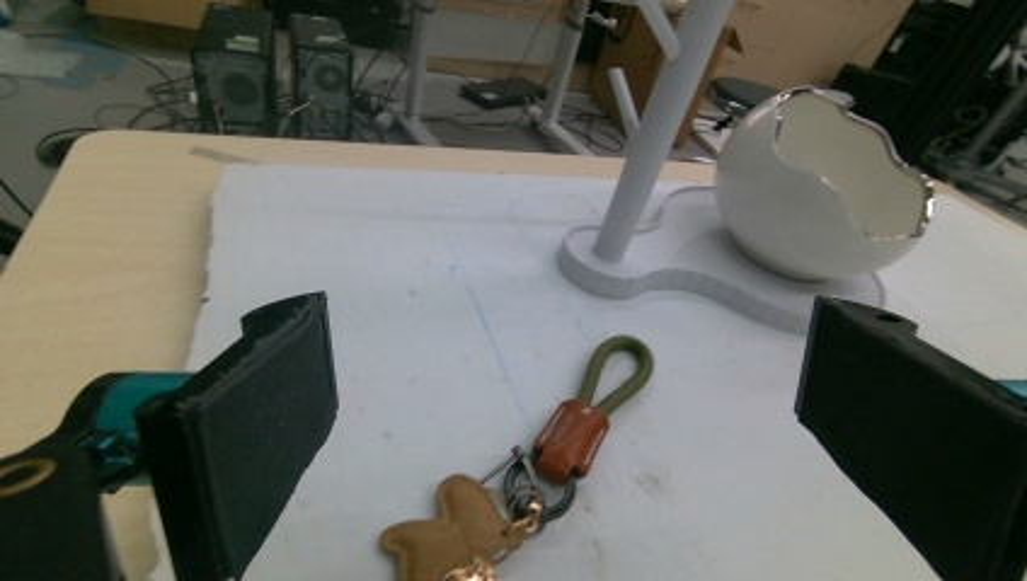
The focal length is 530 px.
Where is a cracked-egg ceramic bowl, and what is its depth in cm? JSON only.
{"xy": [824, 199], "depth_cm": 30.0}
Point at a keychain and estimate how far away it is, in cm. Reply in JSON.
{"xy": [451, 548], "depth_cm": 17.6}
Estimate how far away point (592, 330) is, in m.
0.29
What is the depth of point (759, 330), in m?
0.33
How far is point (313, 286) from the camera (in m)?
0.27
